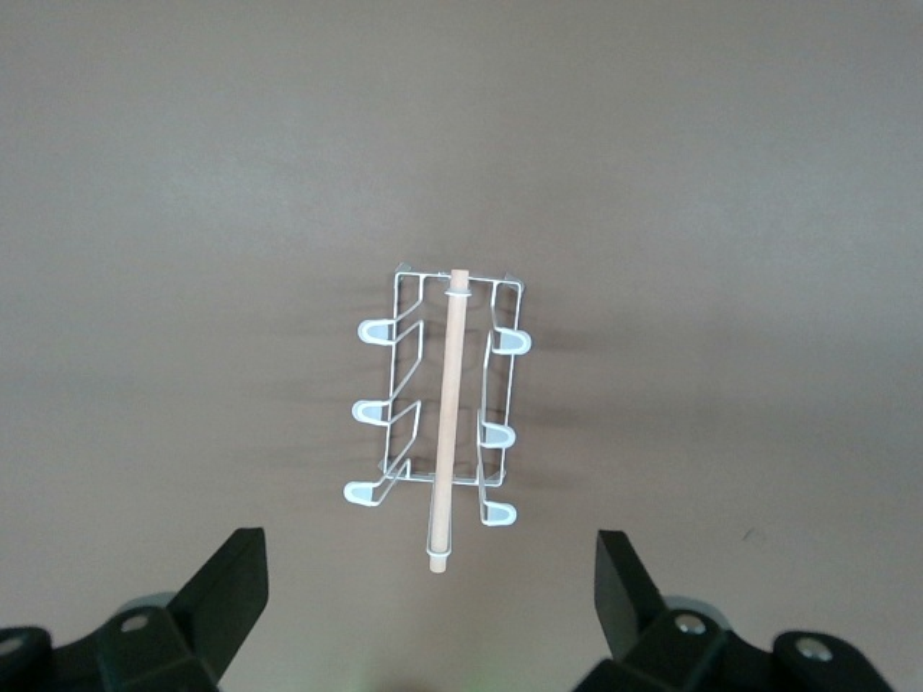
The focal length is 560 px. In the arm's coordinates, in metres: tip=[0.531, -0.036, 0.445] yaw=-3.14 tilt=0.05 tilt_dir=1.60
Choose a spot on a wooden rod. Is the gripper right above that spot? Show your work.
Wooden rod: pixel (440, 511)
Where the gripper would land: (452, 384)
Gap right in the picture ~ -0.012 m
Gap up in the picture ~ -0.105 m
Picture right, in the arm's axes = (cos(yaw), sin(yaw)) = (cos(-3.14), sin(-3.14)) = (-1.000, -0.002)
Picture up, in the arm's axes = (-sin(yaw), cos(yaw)) = (0.002, -1.000)
Move = gap right * picture right + gap up * picture up = -0.012 * (-1.000, -0.002) + (-0.105) * (0.002, -1.000) = (0.012, 0.105) m
Goal = tip + move = (0.531, -0.036) + (0.012, 0.105) = (0.543, 0.069) m
Distance to move = sqrt(0.012**2 + 0.105**2) = 0.106 m
Lined up (within 0.02 m)? 0.106 >= 0.02, so no
